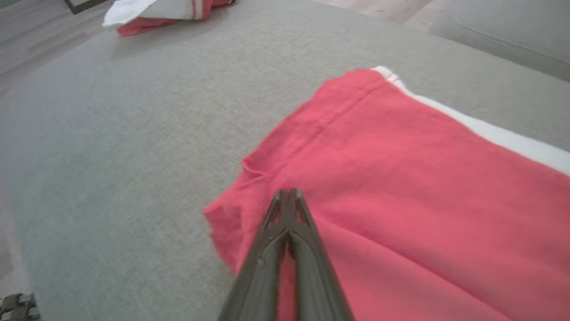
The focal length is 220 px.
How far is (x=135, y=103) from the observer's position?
0.217 m

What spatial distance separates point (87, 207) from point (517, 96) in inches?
14.37

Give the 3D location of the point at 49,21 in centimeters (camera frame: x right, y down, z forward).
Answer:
(-174.0, -116.0, 148.0)

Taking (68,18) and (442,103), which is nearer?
(442,103)

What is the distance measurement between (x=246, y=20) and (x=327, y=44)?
131 millimetres

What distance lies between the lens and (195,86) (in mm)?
216

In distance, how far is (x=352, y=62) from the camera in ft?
0.698

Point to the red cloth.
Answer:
[401, 187]

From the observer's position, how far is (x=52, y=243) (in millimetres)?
163

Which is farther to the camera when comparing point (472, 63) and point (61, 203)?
point (472, 63)

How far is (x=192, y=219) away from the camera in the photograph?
0.481 feet

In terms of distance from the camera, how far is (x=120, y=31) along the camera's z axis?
31.3 cm

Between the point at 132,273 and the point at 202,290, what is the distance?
5.2 cm

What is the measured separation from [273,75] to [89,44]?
327mm

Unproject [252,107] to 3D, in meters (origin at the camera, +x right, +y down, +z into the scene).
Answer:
(-0.029, -0.061, 0.190)

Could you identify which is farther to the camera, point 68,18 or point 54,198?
point 68,18

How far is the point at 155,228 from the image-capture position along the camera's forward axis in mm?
149

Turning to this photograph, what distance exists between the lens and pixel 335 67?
0.210 meters
